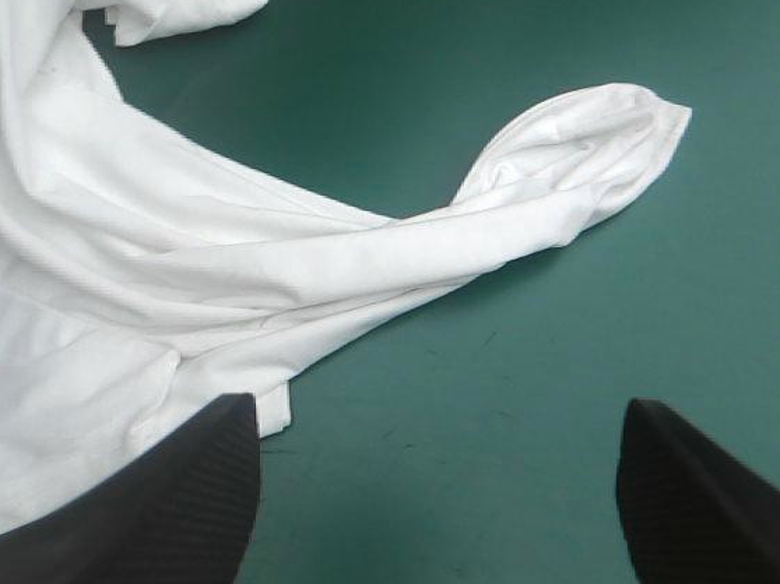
- Advance the TCP 0.2 metres along its approach direction: would it remain short of the cloth seen at (165, 275)? Yes or no?
= Yes
- Which direction and how far sideways to align the fingertips with the cloth seen at (165, 275)? (Unit: m) A rough figure will do.
= 0.16 to the left
